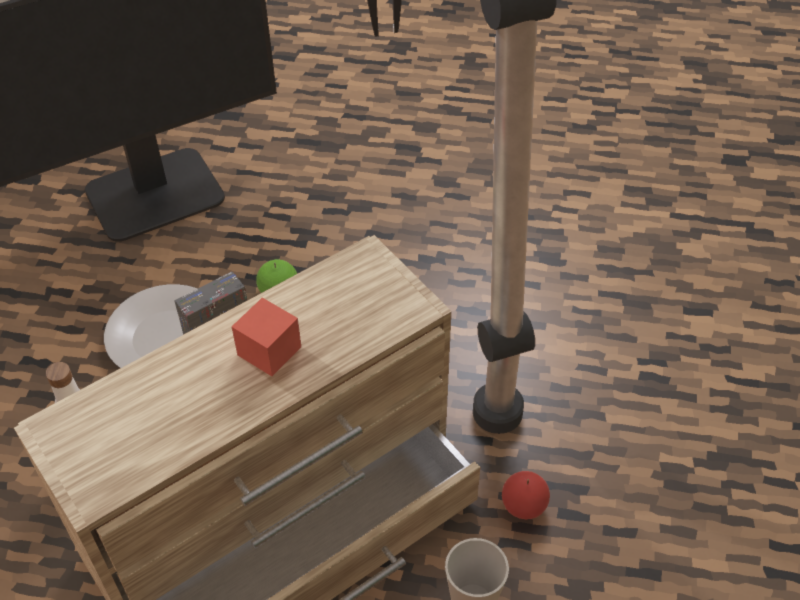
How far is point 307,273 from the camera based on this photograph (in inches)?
52.96

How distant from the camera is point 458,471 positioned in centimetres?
142.6

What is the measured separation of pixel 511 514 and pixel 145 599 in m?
0.514

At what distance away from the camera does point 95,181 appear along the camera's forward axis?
191.4 cm

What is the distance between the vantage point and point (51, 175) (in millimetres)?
1940

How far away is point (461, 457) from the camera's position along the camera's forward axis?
1441 millimetres

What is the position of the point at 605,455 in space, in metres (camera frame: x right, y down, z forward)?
(0.301, 0.228, 1.540)

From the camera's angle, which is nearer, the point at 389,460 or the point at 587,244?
the point at 389,460

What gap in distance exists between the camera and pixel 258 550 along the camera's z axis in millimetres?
1428

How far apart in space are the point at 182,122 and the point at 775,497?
113.1 centimetres

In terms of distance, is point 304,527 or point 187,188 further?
point 187,188

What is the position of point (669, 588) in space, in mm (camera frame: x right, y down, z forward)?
(360, 386, 1404)

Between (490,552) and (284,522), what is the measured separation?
0.880 ft

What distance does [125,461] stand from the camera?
45.88 inches

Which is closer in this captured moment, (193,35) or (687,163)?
(193,35)

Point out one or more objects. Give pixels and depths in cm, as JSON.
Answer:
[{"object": "monitor", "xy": [127, 95], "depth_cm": 172.4}]

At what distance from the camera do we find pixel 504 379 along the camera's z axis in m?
1.484

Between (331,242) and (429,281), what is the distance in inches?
7.55
